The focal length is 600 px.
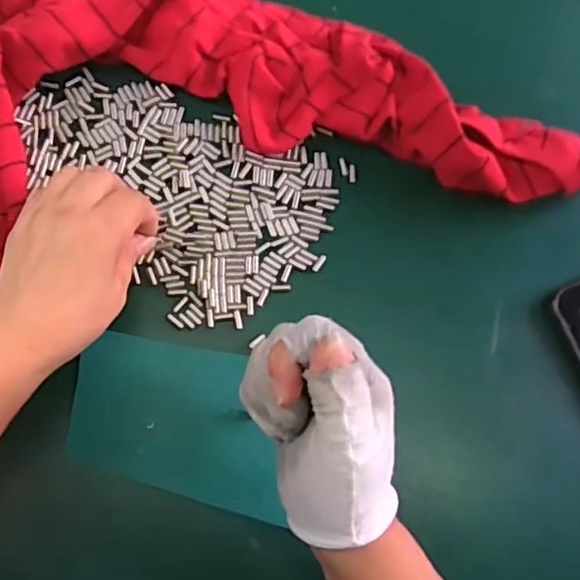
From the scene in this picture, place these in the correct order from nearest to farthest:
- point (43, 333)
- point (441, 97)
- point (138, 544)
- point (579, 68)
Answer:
1. point (43, 333)
2. point (138, 544)
3. point (441, 97)
4. point (579, 68)

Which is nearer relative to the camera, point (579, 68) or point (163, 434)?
point (163, 434)

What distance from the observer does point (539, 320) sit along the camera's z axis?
435 mm

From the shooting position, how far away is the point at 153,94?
0.448 metres

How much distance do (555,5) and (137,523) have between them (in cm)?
55.8

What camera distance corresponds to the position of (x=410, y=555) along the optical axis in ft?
1.024

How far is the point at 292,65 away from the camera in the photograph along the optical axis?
1.435 ft

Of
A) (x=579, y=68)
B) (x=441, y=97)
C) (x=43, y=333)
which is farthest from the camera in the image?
(x=579, y=68)

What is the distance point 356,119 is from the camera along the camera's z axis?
0.433m

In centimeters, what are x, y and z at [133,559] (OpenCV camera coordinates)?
(-10.0, 17.2, 36.5)

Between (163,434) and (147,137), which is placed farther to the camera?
(147,137)

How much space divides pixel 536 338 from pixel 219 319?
0.712 feet

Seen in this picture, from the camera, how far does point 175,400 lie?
1.306 ft

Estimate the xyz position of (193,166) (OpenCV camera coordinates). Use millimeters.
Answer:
(-70, -88, 436)

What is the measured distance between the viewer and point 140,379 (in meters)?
0.398

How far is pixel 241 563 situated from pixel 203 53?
1.138ft

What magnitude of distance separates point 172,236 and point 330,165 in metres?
0.125

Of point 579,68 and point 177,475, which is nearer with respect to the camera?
point 177,475

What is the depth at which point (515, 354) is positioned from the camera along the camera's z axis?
42.9 cm

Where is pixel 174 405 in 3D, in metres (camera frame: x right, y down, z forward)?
(-0.078, 0.078, 0.397)

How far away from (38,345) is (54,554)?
0.137 meters

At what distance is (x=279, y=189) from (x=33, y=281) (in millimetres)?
186

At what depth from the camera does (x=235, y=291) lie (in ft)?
1.366
